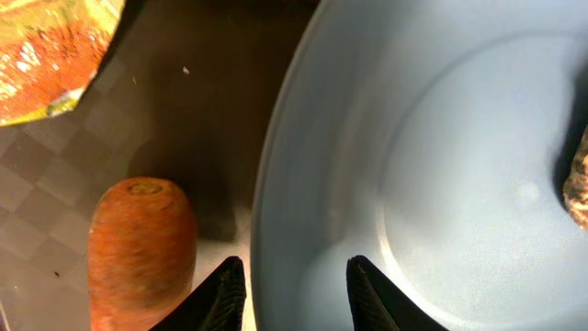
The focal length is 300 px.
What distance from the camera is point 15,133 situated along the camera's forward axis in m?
0.092

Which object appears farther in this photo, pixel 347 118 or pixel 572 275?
pixel 572 275

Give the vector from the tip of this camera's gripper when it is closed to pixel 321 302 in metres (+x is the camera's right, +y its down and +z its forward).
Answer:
(0.010, 0.017, 0.016)

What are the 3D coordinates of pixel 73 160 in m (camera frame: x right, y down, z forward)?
(-0.073, -0.002, 0.096)

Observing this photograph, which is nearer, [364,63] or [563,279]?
[364,63]

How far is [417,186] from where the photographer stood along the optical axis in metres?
0.116

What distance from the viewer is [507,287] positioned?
0.130 m

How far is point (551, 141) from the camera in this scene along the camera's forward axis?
117 millimetres

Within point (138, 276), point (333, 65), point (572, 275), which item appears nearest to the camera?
point (138, 276)

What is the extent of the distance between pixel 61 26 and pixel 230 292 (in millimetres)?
80

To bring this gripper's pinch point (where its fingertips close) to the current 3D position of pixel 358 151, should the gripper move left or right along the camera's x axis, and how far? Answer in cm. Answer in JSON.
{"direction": "right", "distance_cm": 2.4}

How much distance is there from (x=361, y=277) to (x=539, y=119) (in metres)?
0.097

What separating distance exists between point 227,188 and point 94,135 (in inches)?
1.79

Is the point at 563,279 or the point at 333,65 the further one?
the point at 563,279

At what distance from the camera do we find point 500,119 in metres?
0.113

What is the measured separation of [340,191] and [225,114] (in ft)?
0.159

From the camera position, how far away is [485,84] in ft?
0.356

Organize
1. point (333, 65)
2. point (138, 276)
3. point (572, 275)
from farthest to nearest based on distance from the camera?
point (572, 275) > point (333, 65) > point (138, 276)

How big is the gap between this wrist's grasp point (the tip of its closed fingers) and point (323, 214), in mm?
23

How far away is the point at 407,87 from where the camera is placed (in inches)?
4.15

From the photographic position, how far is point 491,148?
11.5 cm

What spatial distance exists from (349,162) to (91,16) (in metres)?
0.087

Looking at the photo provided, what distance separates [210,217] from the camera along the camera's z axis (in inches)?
4.14

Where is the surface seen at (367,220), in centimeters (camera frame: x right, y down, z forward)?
(2.7, 2.1, 11.5)

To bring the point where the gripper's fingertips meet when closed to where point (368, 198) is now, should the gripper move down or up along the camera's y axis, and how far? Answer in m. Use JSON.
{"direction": "up", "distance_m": 0.021}

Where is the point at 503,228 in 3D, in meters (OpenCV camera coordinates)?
(0.087, 0.026, 0.124)
